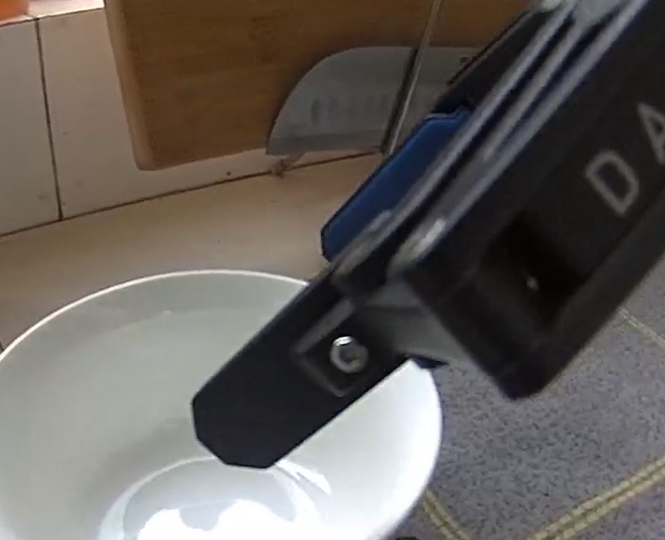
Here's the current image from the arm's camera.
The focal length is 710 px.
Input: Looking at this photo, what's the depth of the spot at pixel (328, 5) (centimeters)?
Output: 31.1 cm.
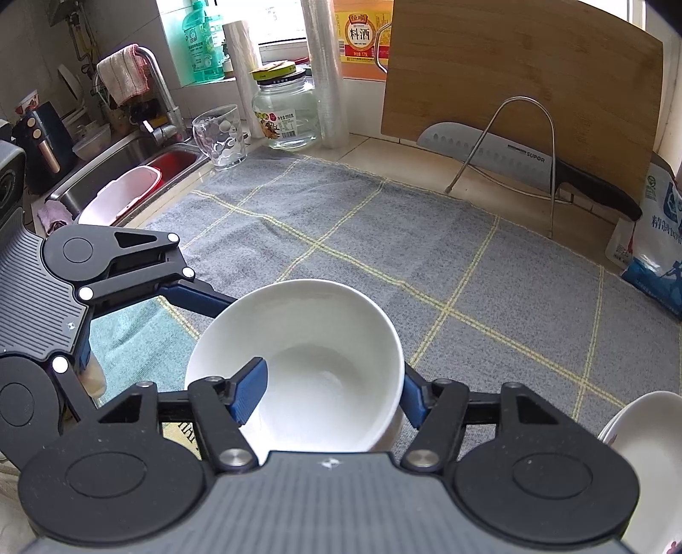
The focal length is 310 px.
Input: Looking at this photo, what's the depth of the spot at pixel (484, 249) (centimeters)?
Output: 31.1 cm.
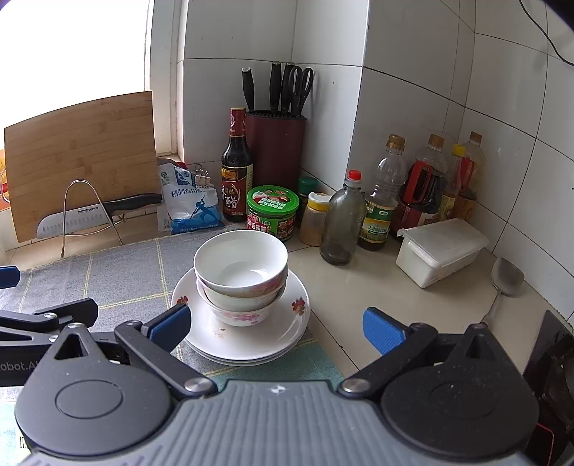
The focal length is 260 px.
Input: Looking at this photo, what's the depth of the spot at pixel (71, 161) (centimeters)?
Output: 39.9 cm.
